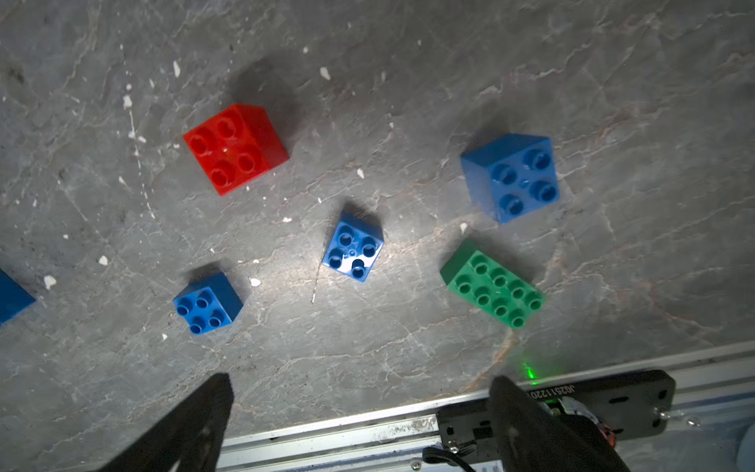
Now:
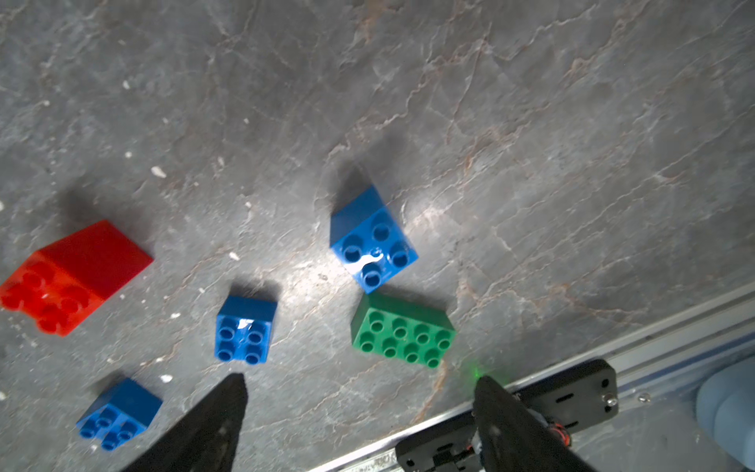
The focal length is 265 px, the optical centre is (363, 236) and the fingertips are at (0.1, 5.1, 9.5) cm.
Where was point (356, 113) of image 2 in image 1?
[518, 59]
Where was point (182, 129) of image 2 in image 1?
[361, 37]
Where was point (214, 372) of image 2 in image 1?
[300, 287]
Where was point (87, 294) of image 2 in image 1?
[260, 158]
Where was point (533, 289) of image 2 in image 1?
[619, 278]
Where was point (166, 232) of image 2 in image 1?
[309, 134]
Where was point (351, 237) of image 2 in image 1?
[500, 165]
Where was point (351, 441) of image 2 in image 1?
[398, 395]
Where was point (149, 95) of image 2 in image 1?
out of view
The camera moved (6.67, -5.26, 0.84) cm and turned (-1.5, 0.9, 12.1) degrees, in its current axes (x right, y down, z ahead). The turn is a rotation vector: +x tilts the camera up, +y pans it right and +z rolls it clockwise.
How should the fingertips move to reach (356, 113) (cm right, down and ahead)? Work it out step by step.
Same point in image 1: (518, 59)
Lens distortion: small
With the camera's turn undone = (518, 59) rotated by (1.5, -0.9, -12.1) degrees = (474, 22)
Parallax in x = 474 - 356 = 118 px
Pixels from centre = 474 - 363 = 111 px
Depth = (focal length * move right - pixels from centre * move ahead) / parallax = (265 * 6.67 - 111 * 0.84) / 118 = (1767.55 - 93.24) / 118 = 1674.31 / 118 = 14.2 cm
Right of the camera ~ -0.4 cm
Down from the camera ~ -6.1 cm
Offset = (right, down, depth) - fingertips = (-0.4, -6.1, 14.2) - (0.1, 5.1, 9.5) = (-0.5, -11.2, 4.7) cm
If I closed now, would that point be between the fingertips? no
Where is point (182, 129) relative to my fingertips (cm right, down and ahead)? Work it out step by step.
Same point in image 1: (361, 37)
Lens distortion: small
With the camera's turn undone = (361, 37) rotated by (1.5, -0.9, -12.1) degrees = (313, 31)
Parallax in x = 313 - 182 = 131 px
Pixels from centre = 313 - 363 = -50 px
Depth = (focal length * move right - pixels from centre * move ahead) / parallax = (265 * 6.67 - (-50) * 0.84) / 131 = (1767.55 - (-42)) / 131 = 1809.55 / 131 = 13.8 cm
Right of the camera ~ -9.4 cm
Down from the camera ~ -5.2 cm
Offset = (right, down, depth) - fingertips = (-9.4, -5.2, 13.8) - (0.1, 5.1, 9.5) = (-9.5, -10.3, 4.3) cm
If I closed now, would that point be between the fingertips? no
